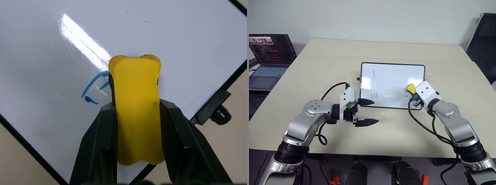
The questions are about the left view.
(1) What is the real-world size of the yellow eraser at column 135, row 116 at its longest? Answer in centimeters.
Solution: 6.4 cm
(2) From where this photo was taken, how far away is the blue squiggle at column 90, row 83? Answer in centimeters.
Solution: 11.8 cm
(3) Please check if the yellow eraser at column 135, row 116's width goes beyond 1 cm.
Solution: yep
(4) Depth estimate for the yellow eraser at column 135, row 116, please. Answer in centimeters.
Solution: 9.0 cm
